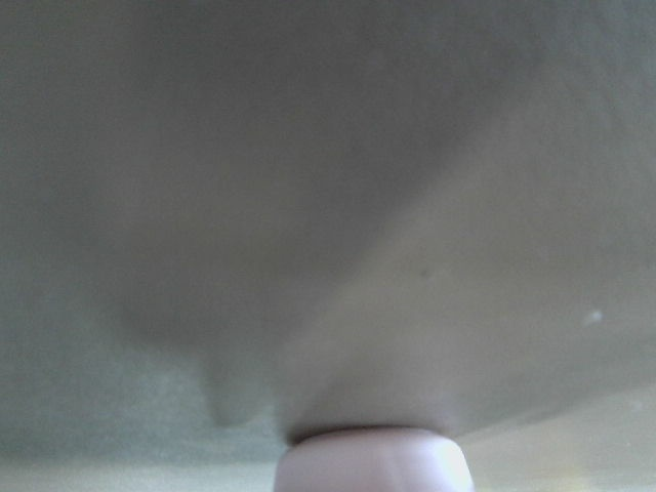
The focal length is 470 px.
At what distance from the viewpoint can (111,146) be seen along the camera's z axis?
0.04 m

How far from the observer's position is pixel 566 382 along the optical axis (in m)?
0.10

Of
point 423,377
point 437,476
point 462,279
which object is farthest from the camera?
point 437,476

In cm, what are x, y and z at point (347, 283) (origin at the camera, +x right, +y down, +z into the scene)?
(0.2, 0.5, 6.1)

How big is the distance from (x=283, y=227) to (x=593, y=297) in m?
0.05

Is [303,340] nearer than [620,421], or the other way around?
[303,340]

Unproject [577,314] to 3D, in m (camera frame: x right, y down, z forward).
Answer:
(0.038, 0.011, 0.073)

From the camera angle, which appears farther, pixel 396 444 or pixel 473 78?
pixel 396 444

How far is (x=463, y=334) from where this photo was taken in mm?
77

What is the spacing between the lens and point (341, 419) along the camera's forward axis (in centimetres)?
12.2

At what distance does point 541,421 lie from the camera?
138 millimetres

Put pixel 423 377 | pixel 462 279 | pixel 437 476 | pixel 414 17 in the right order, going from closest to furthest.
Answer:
pixel 414 17 → pixel 462 279 → pixel 423 377 → pixel 437 476

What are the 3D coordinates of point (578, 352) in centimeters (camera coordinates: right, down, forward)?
(4.6, 2.0, 8.8)

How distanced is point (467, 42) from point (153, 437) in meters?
0.13

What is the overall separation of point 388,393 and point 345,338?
0.04 meters

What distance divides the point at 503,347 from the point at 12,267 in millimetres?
75

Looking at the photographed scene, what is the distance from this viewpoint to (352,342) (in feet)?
0.26

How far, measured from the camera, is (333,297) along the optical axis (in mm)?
64

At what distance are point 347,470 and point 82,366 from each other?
75 mm

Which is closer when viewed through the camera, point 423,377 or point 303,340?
point 303,340

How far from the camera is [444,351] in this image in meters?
0.08

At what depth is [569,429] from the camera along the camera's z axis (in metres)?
0.15

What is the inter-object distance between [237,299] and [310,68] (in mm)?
37
